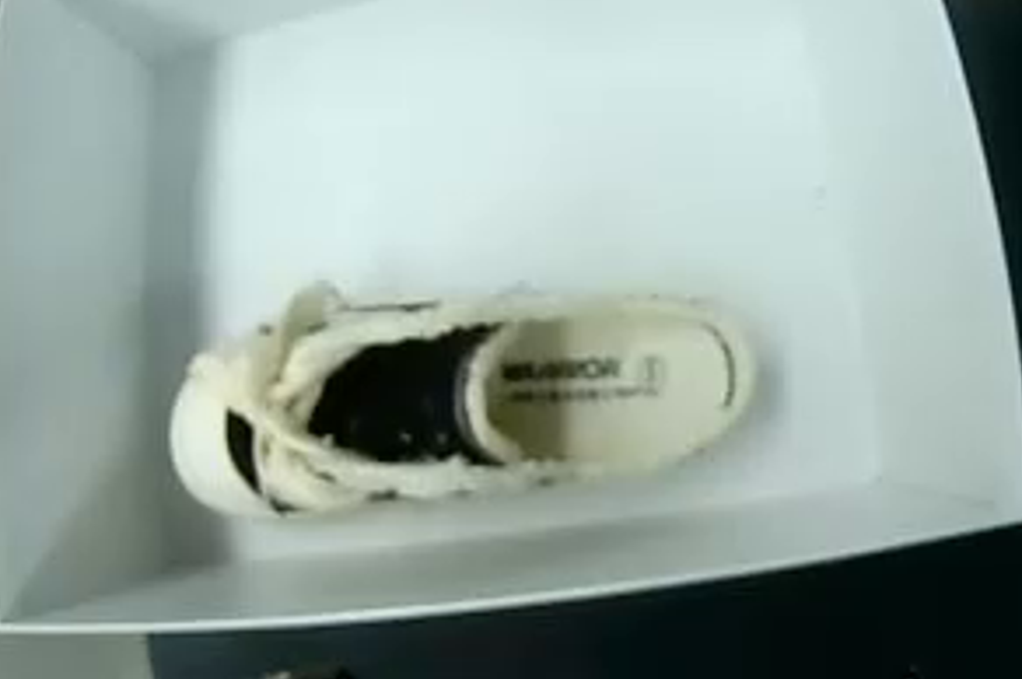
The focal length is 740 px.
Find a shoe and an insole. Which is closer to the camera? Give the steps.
Shoe: at (341, 407), depth: about 28.2 cm
Insole: at (607, 386), depth: about 31.4 cm
Compare the depths: 28.2 < 31.4
Closer to the camera: shoe
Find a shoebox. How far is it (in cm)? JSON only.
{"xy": [551, 36], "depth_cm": 33.7}
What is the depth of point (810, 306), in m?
0.341
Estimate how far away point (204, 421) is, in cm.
27.6
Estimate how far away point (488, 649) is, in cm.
34.4
